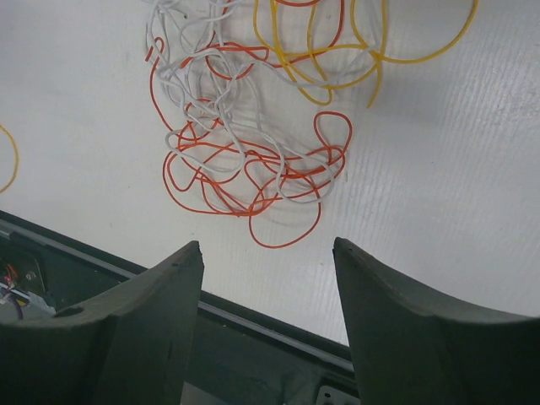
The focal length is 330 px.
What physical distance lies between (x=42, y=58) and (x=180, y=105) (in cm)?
16.5

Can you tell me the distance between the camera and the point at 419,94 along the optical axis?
0.688ft

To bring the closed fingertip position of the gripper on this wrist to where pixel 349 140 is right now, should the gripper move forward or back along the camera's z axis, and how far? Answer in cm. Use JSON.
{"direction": "forward", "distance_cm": 7.4}

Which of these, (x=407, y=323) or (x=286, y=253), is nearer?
(x=407, y=323)

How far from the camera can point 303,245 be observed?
0.949ft

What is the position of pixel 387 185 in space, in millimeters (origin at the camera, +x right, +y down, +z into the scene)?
(85, -16, 240)

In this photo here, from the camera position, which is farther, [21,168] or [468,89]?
[21,168]

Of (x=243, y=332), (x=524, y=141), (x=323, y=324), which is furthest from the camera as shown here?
(x=243, y=332)

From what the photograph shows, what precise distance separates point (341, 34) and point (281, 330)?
0.277m

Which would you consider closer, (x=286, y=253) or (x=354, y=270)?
(x=354, y=270)

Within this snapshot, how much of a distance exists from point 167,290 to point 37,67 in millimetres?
347

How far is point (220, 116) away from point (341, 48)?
10.7 cm

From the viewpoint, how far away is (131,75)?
0.941 ft

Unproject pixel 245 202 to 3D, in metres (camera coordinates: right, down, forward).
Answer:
(-0.022, -0.004, 0.293)

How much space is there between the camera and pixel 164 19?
25.5 cm

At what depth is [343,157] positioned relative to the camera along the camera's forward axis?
0.788ft

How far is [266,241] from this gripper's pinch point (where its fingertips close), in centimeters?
15.4

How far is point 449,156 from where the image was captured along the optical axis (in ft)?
0.714

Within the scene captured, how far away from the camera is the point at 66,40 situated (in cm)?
29.9

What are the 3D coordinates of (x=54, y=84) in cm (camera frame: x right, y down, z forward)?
(-21.7, -12.2, 32.6)

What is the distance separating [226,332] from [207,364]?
0.070 meters

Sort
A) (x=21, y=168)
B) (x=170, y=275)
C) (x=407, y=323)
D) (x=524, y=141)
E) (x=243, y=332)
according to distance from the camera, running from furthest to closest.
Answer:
(x=21, y=168) > (x=243, y=332) > (x=524, y=141) > (x=170, y=275) > (x=407, y=323)

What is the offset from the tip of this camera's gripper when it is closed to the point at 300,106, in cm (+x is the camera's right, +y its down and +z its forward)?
(2.3, -9.1, 9.2)

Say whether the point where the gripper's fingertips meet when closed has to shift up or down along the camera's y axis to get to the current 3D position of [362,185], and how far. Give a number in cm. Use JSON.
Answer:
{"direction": "up", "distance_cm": 3.4}

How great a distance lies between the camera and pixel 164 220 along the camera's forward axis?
34.2cm

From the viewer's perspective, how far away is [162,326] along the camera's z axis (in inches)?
3.68
